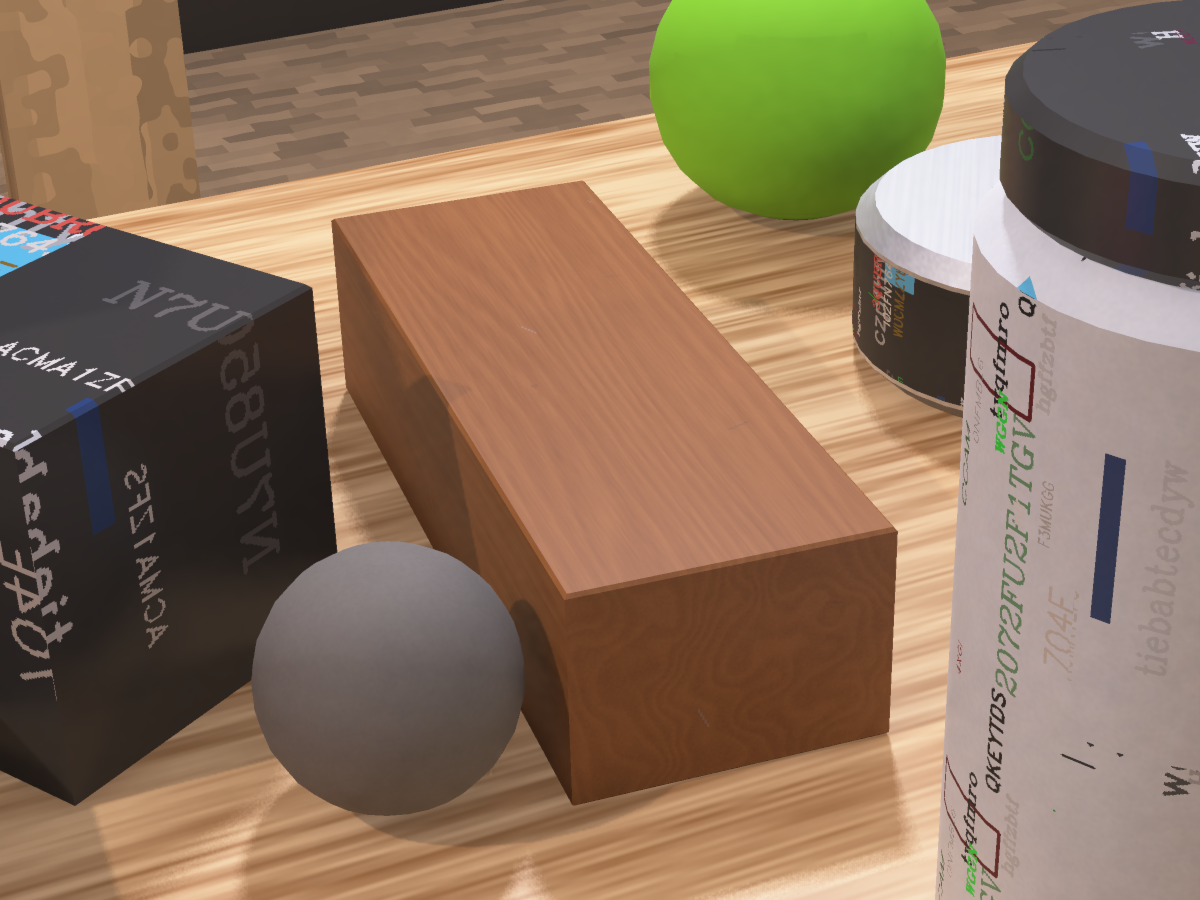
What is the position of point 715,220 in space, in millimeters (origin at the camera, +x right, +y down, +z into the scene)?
(29, -57, 570)

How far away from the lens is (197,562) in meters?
0.379

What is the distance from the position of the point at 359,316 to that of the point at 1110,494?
0.230 meters

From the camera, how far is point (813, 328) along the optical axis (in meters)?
0.516

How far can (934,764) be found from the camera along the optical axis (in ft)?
1.228

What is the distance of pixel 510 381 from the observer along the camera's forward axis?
0.409 metres

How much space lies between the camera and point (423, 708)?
34.2 cm

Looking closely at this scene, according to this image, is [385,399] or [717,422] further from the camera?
[385,399]

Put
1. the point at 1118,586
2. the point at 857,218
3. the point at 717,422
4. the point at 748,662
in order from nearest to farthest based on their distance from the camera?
the point at 1118,586, the point at 748,662, the point at 717,422, the point at 857,218

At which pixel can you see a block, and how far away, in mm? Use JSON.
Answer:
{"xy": [616, 490], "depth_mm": 375}

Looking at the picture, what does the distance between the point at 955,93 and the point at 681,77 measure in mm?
131

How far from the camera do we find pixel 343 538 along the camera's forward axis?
1.448 feet

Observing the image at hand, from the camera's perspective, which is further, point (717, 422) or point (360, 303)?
point (360, 303)

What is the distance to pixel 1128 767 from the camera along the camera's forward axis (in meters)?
0.280

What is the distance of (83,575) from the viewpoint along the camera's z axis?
0.357 m

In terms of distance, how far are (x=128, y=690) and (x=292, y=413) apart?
0.177ft

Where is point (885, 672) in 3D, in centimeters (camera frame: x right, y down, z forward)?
(4.6, 3.6, 37.5)

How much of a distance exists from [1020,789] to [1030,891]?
15 mm
